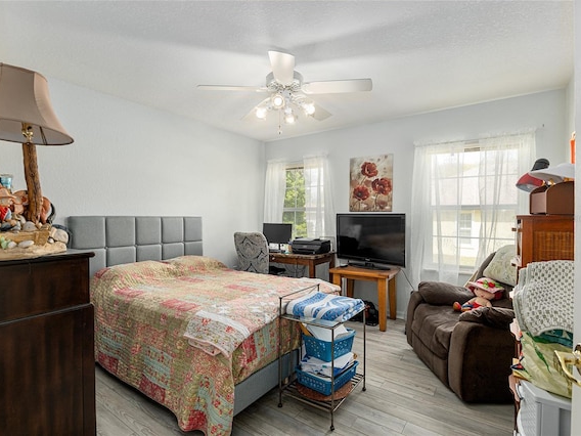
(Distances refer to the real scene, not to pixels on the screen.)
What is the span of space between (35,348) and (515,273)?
129 inches

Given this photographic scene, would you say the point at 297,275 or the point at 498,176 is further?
the point at 297,275

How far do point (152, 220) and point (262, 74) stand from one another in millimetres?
2022

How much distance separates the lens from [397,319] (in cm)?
393

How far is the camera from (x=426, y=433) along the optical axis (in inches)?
73.6

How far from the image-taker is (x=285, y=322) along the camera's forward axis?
223 cm

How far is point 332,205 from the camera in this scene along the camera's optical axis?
446 cm

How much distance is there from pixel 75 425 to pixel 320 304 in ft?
4.56

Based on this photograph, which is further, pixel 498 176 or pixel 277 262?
pixel 277 262

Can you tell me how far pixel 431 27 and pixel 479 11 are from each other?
270mm

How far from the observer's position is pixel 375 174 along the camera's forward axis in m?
4.14

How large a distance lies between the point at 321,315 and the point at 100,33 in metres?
2.42

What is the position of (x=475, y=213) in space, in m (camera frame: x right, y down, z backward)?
(2.09, -0.05, -3.52)

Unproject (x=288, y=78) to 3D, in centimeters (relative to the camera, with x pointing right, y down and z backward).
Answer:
(-1, -103, -225)

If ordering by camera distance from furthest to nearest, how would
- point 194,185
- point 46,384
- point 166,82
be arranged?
point 194,185
point 166,82
point 46,384

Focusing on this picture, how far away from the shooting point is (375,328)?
3651 millimetres

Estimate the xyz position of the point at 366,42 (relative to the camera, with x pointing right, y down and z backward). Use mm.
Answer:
(549, -1271, -2226)

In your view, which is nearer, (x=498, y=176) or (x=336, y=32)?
(x=336, y=32)

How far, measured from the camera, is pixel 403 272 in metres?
3.95

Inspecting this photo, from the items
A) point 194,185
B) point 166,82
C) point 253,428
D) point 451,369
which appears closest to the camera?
point 253,428

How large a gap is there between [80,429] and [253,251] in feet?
8.90

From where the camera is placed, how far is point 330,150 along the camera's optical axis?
450 centimetres

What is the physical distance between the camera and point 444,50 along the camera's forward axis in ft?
7.69
